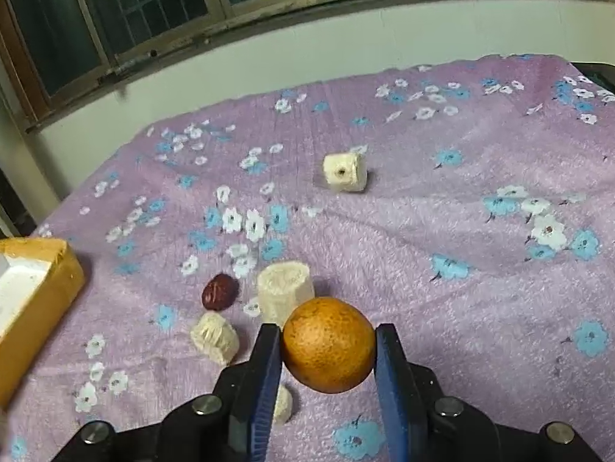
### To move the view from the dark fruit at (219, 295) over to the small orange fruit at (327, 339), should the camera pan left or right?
right

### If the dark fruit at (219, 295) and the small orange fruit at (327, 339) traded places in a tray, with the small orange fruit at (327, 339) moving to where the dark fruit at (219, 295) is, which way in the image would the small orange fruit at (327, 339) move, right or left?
left

